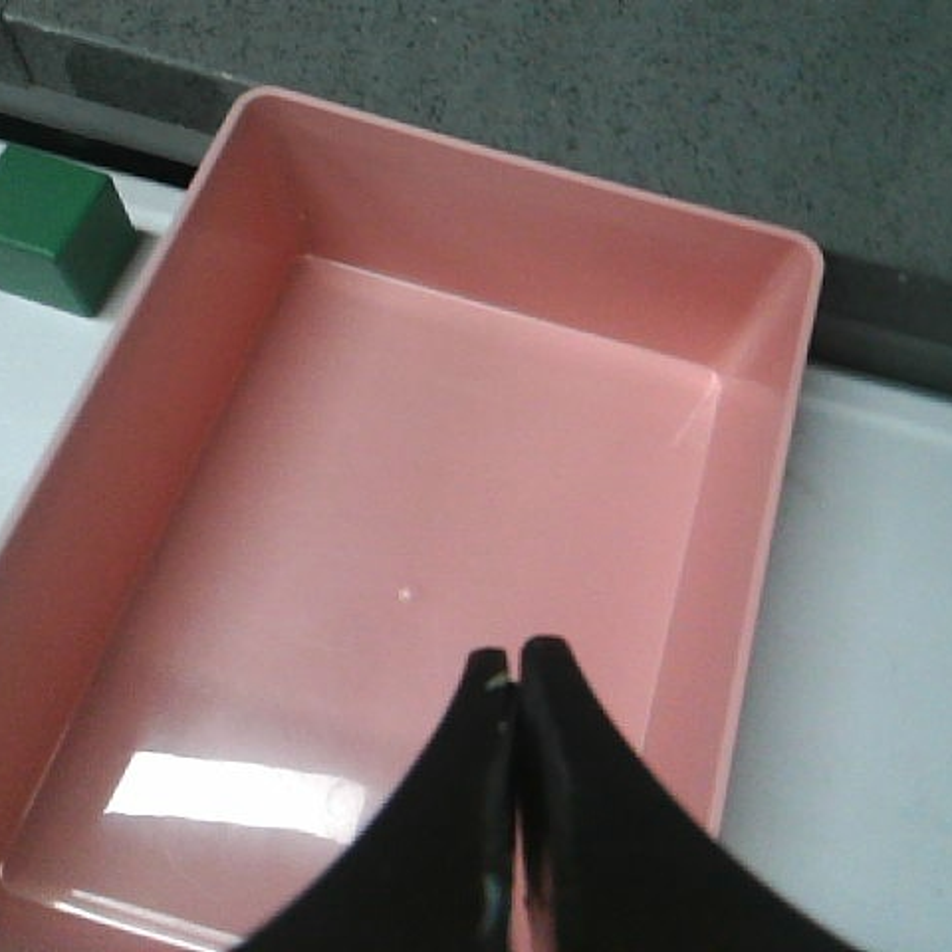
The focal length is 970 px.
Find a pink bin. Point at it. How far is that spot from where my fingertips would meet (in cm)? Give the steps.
Where the fingertips would meet: at (536, 721), depth ≈ 11.7 cm
Pink bin: at (756, 496), depth ≈ 35.6 cm
Forward = object depth - fingertip depth = 35.6 - 11.7 = 23.9 cm
Right of the fingertips ≈ 8.6 cm
Down from the fingertips ≈ -1.6 cm
Distance = sqrt(forward^2 + right^2 + down^2) = sqrt(23.9^2 + 8.6^2 + (-1.6)^2) = 25.5 cm
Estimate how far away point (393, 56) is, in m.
0.41
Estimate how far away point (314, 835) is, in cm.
37.0
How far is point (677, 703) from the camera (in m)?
0.37
